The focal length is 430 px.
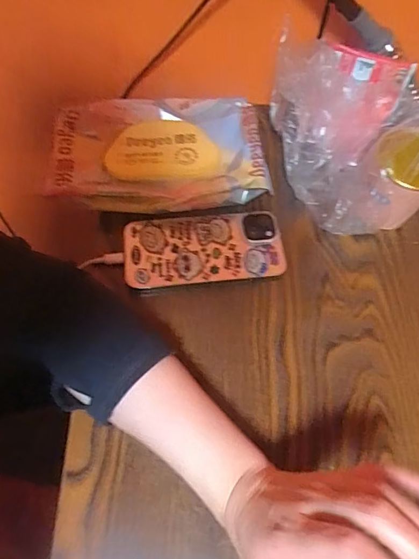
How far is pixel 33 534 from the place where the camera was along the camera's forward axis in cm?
45.6

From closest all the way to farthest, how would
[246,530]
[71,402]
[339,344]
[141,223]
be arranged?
[246,530]
[71,402]
[339,344]
[141,223]

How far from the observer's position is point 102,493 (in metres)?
0.319

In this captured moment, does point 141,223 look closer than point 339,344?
No

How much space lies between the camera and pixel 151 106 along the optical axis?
456 millimetres

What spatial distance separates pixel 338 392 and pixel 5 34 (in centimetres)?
45.8

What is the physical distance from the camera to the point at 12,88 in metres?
0.501

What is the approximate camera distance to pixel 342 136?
420mm

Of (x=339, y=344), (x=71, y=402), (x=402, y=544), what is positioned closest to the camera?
(x=402, y=544)

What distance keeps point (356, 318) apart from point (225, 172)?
0.186 meters

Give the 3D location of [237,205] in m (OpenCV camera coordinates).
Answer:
(0.028, -0.076, 0.439)

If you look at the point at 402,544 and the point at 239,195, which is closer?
the point at 402,544

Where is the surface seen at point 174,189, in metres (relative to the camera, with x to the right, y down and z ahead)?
(-0.034, -0.086, 0.411)

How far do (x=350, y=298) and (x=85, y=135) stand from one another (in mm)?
309

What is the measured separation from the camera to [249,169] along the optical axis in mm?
419

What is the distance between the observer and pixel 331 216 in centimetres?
41.9

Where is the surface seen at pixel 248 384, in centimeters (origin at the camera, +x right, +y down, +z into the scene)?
(3.3, 8.8, 36.1)

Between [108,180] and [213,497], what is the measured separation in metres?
0.292

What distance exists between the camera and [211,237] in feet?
1.361

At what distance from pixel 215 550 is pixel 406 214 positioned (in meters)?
0.321

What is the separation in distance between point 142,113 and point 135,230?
5.28 inches

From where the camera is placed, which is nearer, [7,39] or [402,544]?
[402,544]

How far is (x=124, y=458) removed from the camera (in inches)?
12.95
